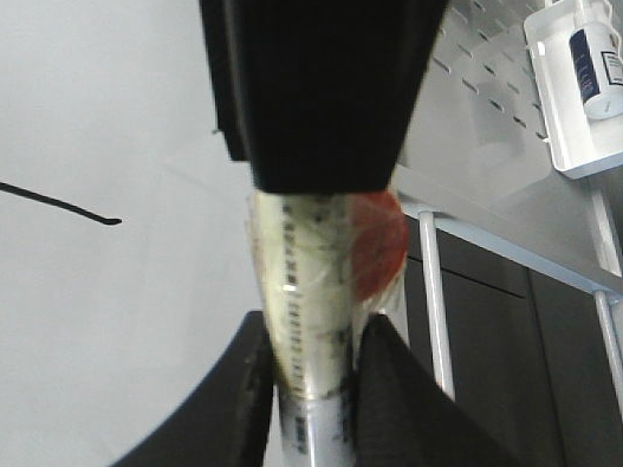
Please compare pixel (442, 8) and pixel (432, 232) and say which is nearer to the camera.
pixel (442, 8)

Pixel (229, 32) to pixel (317, 12), how far in inches? Just the number.
0.4

Camera-to-pixel (594, 88) range in inches? Just the number.
21.4

Checking: how far is pixel (229, 32) from my camera right now in inches? Just the number.
2.7

